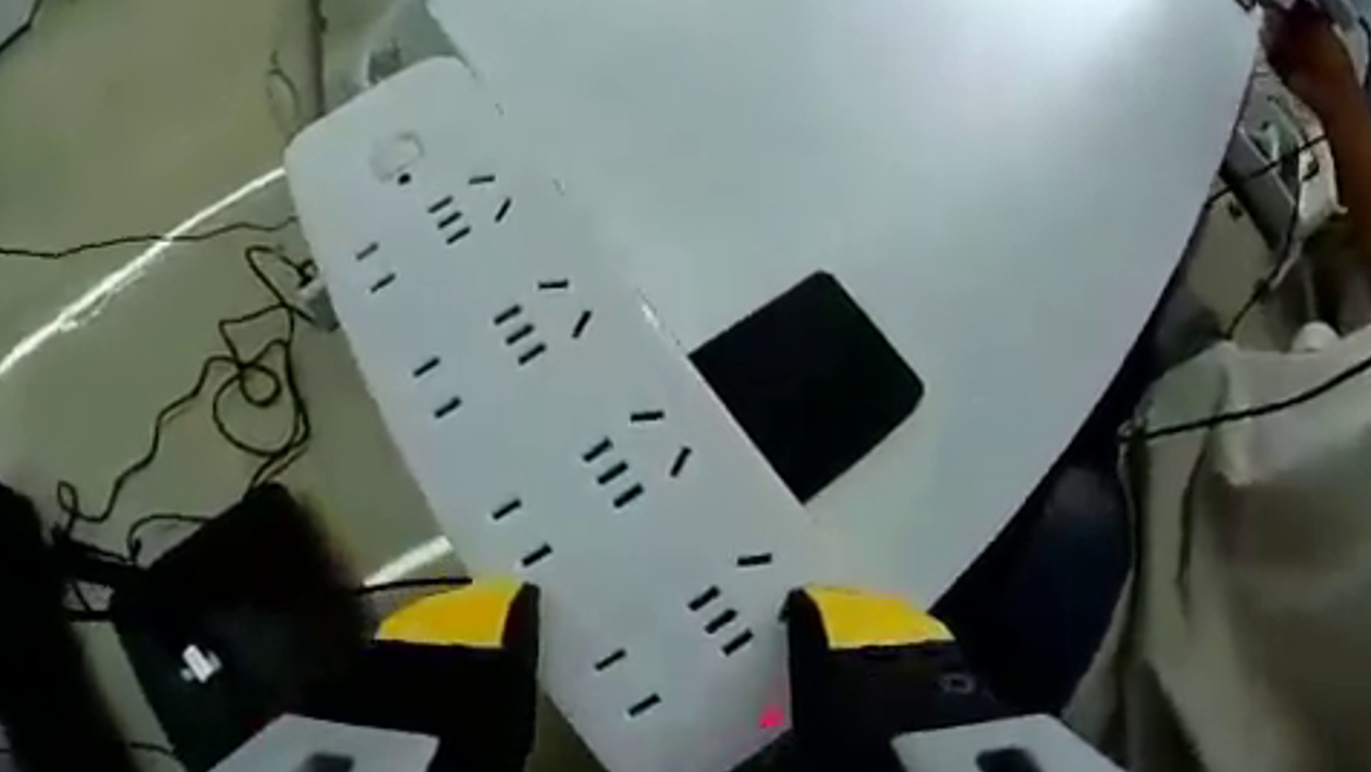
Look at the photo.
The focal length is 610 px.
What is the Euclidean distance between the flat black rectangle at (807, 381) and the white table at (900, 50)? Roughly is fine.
7 in.

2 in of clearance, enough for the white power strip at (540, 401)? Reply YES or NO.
NO.

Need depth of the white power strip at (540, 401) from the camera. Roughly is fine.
6 in.

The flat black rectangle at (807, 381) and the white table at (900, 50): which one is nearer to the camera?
The flat black rectangle.

